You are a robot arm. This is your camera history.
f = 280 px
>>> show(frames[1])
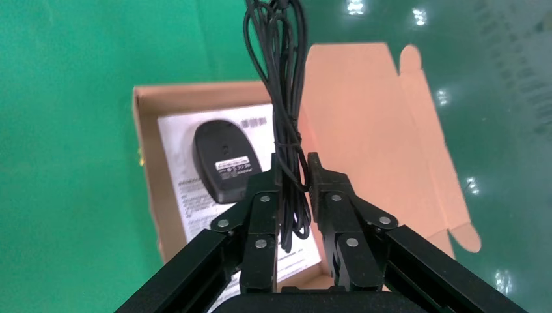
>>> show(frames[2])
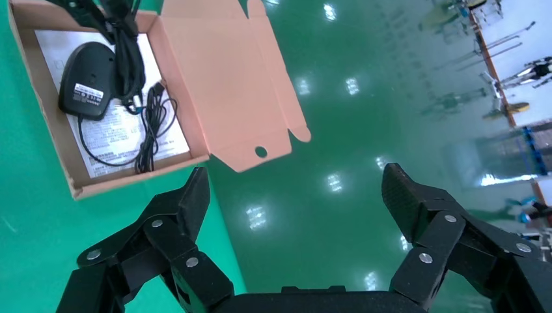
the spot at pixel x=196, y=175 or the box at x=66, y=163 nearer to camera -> spot at pixel x=196, y=175
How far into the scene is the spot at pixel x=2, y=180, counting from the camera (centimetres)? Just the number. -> 31.6
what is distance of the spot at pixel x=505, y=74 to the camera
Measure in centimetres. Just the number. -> 400.9
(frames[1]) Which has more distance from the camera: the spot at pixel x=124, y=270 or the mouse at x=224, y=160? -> mouse at x=224, y=160
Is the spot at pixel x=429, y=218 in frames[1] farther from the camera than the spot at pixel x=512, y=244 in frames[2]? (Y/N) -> Y
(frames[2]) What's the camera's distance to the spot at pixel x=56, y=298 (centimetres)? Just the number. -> 32.2
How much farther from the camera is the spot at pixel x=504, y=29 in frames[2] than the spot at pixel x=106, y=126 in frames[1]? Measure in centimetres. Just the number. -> 361.8
